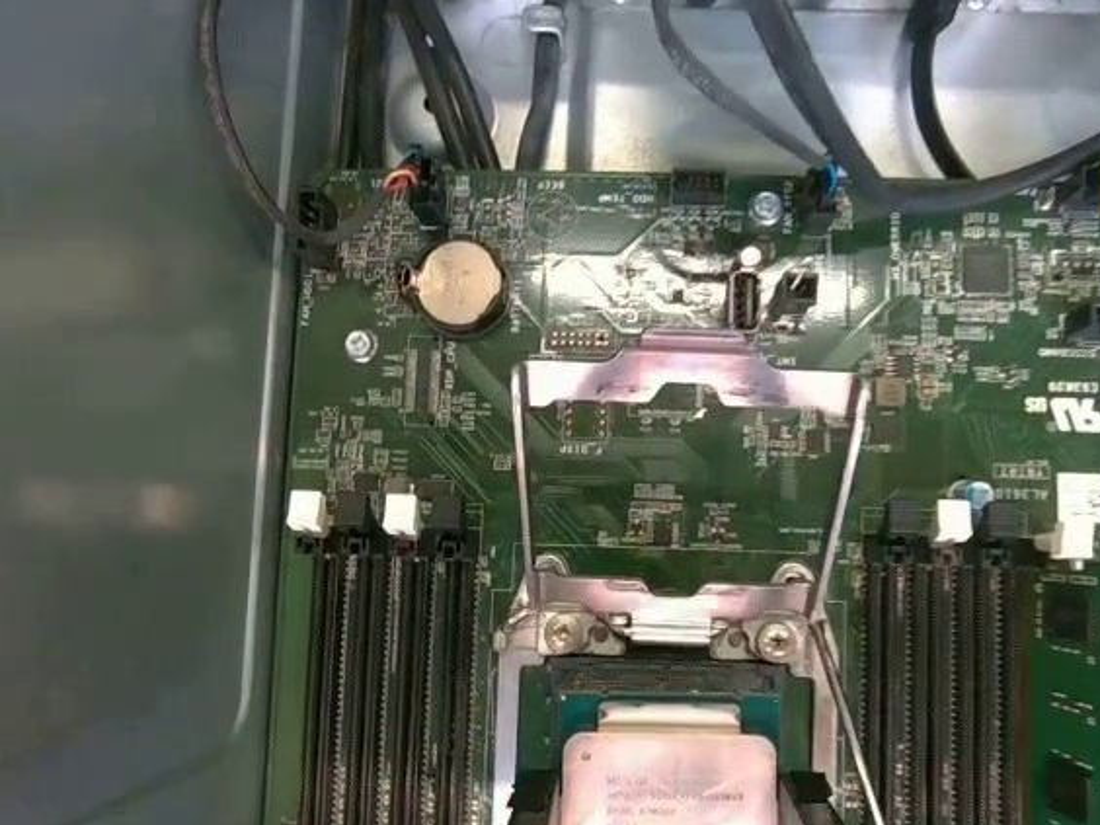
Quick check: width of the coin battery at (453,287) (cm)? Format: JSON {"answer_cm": 2.2}
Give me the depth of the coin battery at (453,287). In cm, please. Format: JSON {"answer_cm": 17.6}
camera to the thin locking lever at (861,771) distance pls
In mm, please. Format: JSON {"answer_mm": 169}
